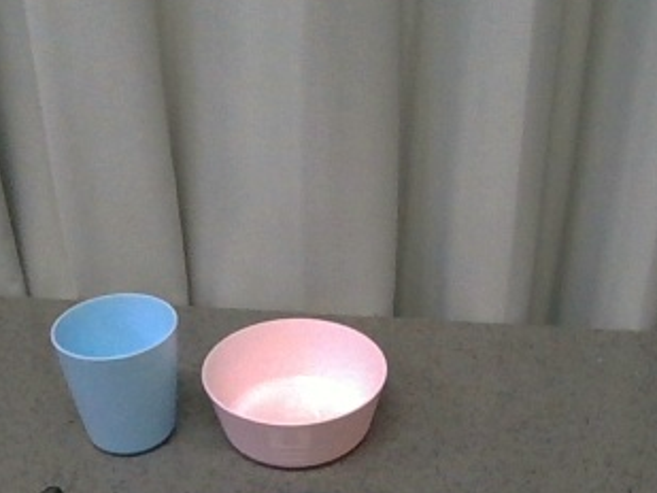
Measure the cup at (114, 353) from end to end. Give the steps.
Real span ≈ 10.6 cm
Opposite edges: (114, 294), (114, 453)
Apparent span = 453 − 294 = 159 px
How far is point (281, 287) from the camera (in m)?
0.70
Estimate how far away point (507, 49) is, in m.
0.58
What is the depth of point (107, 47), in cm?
58.9
